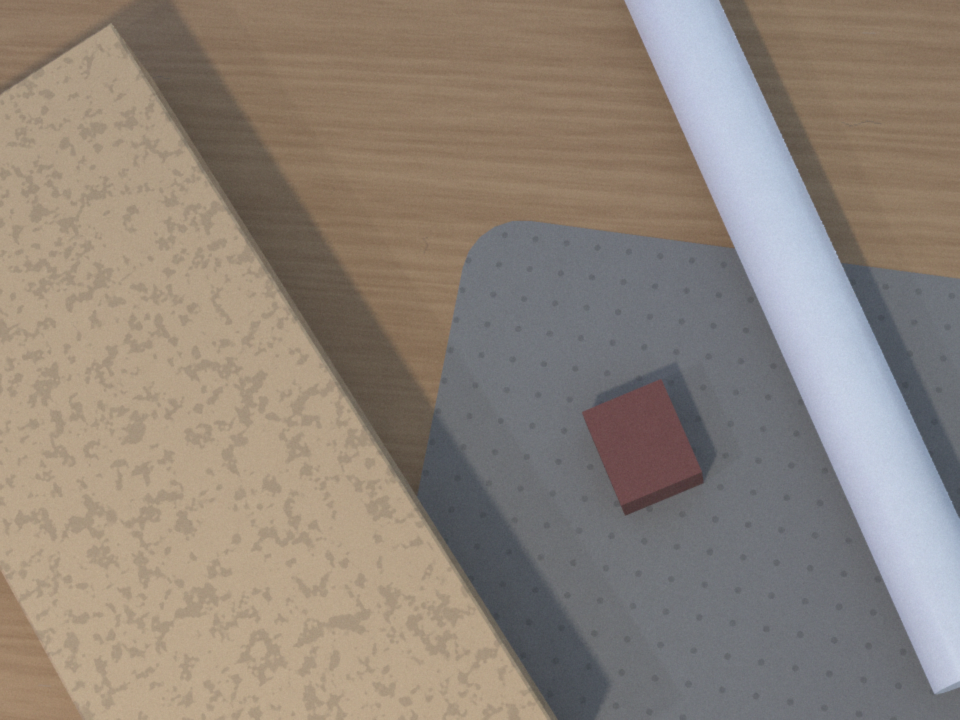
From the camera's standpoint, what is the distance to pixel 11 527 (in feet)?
1.760

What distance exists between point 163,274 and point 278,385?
0.047m

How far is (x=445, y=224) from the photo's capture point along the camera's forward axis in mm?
587

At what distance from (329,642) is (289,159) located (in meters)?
0.158

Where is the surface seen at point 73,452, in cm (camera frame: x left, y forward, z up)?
(11.0, 54.0, -2.5)

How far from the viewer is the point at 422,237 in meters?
0.587

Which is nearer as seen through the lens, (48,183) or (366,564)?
(366,564)

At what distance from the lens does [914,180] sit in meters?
0.571

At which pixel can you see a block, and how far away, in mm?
[643, 447], 545 mm

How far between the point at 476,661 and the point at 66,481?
12.2 centimetres

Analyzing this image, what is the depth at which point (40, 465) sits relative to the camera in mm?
540

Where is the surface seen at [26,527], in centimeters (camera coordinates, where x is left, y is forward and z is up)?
(12.2, 53.6, -4.5)

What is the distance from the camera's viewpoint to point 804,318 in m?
0.539

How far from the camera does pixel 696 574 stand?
54.9 cm

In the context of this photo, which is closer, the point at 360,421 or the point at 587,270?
the point at 360,421

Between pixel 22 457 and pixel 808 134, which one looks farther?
pixel 808 134

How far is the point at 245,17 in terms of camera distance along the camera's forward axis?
61.4cm
